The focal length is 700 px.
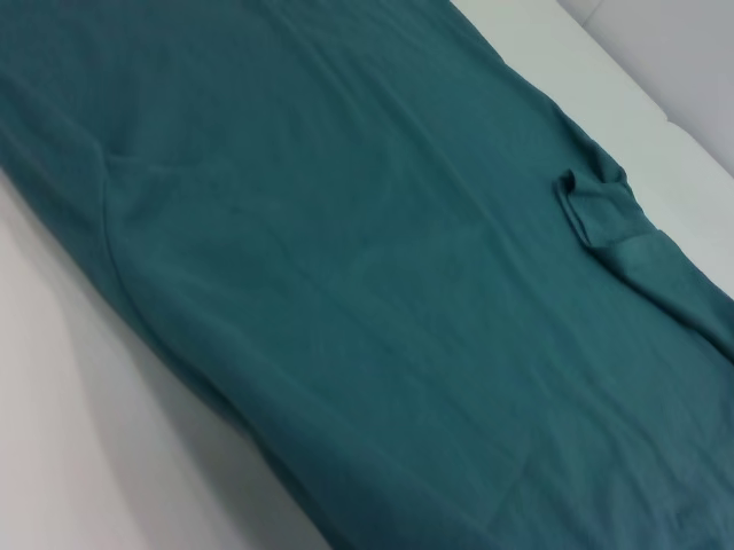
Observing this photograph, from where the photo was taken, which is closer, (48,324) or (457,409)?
(48,324)

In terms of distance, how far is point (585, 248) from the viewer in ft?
1.56

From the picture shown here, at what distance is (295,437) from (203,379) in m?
0.04

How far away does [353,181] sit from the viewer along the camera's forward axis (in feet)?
1.25

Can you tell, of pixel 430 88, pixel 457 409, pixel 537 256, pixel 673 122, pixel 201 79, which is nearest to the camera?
pixel 457 409

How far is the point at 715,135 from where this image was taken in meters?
0.88

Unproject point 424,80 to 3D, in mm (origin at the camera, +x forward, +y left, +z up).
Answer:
(529, -49, 150)

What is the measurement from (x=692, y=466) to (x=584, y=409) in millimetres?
72

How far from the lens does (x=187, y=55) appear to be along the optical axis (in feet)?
1.23

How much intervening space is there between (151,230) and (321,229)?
90 mm

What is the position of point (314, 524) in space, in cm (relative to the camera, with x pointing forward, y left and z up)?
(24.0, 1.5, -8.4)

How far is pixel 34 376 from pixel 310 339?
101mm

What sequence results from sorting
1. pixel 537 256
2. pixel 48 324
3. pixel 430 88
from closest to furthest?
pixel 48 324
pixel 537 256
pixel 430 88

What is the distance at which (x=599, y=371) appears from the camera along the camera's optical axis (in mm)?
382

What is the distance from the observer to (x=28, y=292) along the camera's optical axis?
234 millimetres

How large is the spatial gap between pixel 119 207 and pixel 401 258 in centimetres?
14.3

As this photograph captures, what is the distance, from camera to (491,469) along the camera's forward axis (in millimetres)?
286

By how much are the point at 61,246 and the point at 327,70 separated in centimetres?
24.9

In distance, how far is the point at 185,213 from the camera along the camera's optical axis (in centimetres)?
28.9

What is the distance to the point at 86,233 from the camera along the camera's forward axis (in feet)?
0.85

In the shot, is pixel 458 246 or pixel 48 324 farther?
pixel 458 246

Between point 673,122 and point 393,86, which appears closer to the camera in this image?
point 393,86

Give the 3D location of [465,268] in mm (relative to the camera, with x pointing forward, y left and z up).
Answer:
(380, -57, 6)
